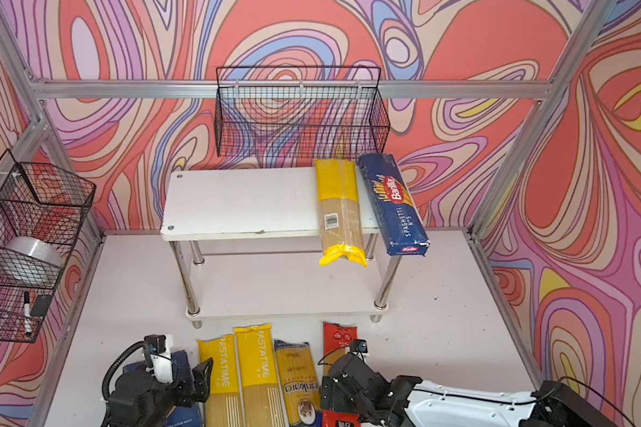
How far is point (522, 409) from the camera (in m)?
0.483
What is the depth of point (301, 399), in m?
0.870
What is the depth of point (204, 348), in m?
0.968
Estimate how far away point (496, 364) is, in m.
0.965
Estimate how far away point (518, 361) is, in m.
0.967
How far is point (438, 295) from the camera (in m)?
1.096
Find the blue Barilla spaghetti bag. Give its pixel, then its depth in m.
(402, 239), 0.688 m
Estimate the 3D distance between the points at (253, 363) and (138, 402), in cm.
36.9
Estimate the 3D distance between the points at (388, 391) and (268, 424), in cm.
29.6
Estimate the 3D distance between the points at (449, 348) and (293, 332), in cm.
39.0
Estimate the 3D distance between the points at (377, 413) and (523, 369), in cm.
52.5
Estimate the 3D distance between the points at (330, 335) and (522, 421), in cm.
52.9
